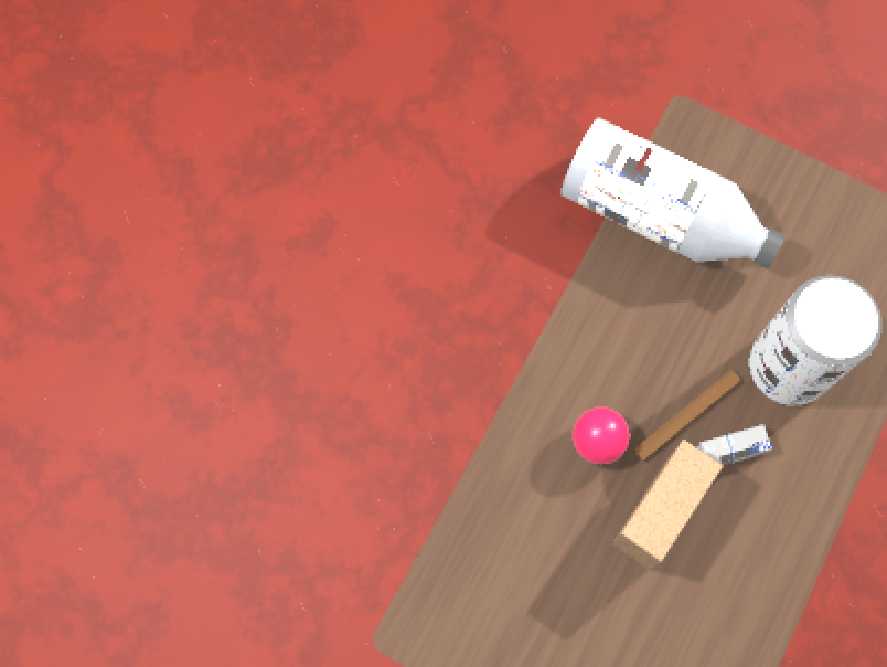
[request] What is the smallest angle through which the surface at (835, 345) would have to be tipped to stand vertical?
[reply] roughly 89 deg
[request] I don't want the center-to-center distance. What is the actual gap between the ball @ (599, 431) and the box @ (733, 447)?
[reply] roughly 5.5 cm
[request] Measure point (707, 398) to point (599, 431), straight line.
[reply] roughly 10.1 cm
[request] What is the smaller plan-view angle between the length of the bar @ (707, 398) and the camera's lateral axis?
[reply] roughly 38 deg
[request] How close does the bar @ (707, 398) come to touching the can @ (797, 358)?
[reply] roughly 1.0 cm
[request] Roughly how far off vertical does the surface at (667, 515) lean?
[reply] roughly 90 deg
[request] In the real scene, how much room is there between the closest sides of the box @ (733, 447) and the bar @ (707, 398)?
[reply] roughly 1.8 cm
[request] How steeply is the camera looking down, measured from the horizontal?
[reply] roughly 72 deg
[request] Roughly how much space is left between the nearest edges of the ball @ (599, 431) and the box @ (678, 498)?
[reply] roughly 3.0 cm
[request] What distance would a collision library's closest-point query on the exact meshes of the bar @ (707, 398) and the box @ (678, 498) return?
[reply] roughly 1.0 cm
